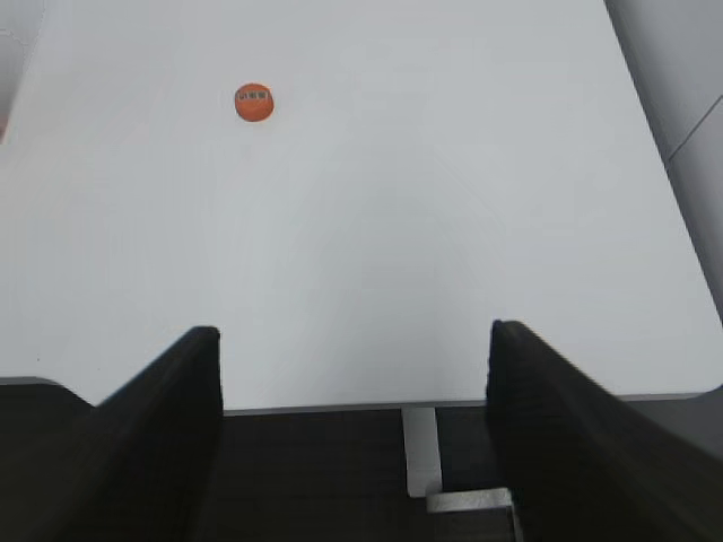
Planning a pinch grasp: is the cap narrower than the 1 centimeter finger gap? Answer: no
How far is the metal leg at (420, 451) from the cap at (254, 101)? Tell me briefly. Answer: roughly 73.8 centimeters
